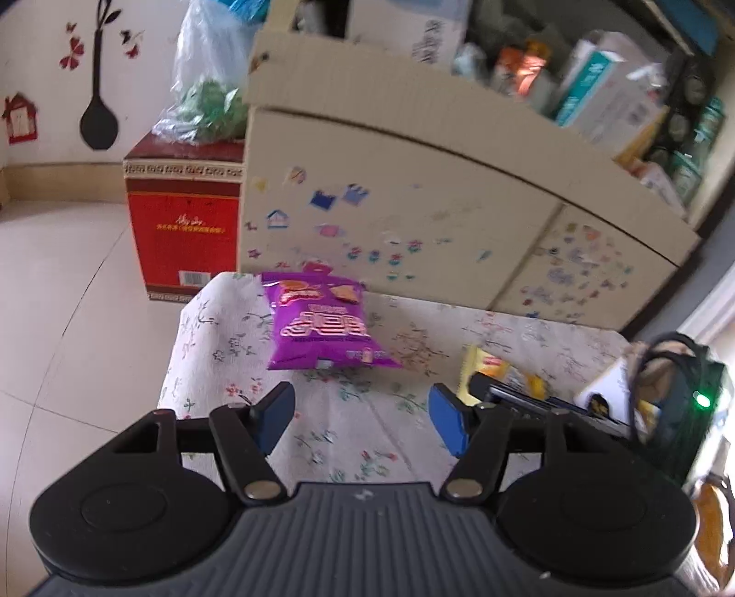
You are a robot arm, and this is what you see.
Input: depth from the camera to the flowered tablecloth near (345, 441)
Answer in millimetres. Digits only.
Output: 217
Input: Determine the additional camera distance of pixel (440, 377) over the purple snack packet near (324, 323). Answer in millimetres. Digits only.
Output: 39
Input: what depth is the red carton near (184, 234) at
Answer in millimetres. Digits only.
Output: 471
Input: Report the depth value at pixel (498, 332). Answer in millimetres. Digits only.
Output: 343
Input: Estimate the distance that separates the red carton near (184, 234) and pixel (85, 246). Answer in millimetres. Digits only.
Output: 390
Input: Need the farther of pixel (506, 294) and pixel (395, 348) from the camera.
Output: pixel (506, 294)
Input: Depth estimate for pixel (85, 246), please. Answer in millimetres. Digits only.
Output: 594
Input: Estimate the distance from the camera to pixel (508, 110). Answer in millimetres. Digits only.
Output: 206
